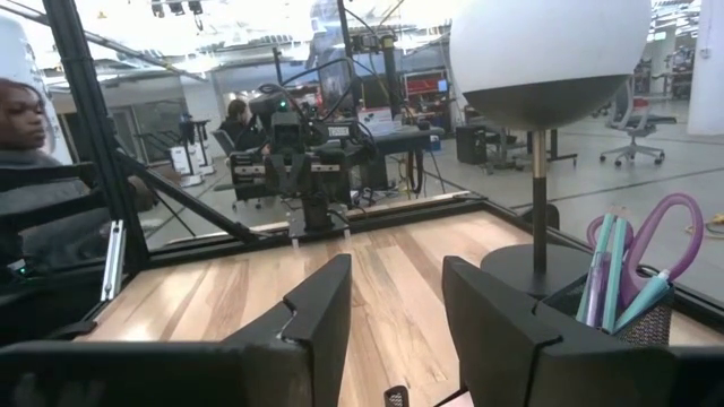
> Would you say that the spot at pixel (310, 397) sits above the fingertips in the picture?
no
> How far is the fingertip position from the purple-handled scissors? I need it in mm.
272
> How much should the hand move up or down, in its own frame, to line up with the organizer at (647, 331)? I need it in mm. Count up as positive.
-119
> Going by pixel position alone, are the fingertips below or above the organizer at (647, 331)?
above
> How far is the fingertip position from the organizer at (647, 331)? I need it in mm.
254
